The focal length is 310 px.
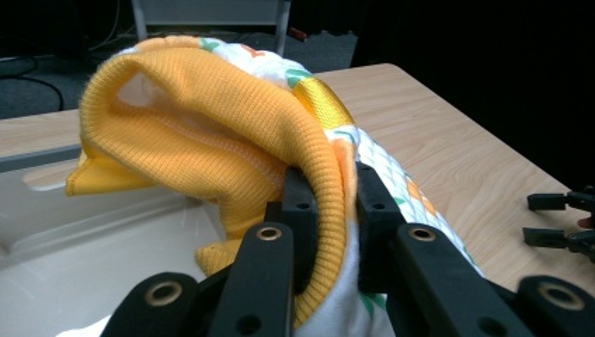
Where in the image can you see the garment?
[211, 120]

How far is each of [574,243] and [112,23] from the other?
1.965 meters

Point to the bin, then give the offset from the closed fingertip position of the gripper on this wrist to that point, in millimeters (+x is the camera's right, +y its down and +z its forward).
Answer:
(105, 253), offset (-180, 68, 155)

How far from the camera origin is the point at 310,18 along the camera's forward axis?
228.0 cm

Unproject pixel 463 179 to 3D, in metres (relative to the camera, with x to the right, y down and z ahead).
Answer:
(0.245, 0.015, 0.447)

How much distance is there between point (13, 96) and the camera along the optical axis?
1.312 m

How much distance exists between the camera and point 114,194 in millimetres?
284

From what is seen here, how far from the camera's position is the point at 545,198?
0.410 m

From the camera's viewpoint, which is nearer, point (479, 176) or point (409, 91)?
point (479, 176)

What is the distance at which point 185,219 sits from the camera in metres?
0.309

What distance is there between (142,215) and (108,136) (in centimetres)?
23.0

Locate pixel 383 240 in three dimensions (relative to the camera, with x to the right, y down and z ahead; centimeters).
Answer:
(2.2, 1.8, 7.8)

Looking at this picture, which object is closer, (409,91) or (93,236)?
(93,236)

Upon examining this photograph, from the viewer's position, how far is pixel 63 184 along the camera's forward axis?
0.251m

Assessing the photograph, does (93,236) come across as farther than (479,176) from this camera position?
No

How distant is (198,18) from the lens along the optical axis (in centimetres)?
160.9

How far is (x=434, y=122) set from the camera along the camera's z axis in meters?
0.542

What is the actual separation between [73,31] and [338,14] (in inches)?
71.38

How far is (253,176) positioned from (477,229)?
0.372 m
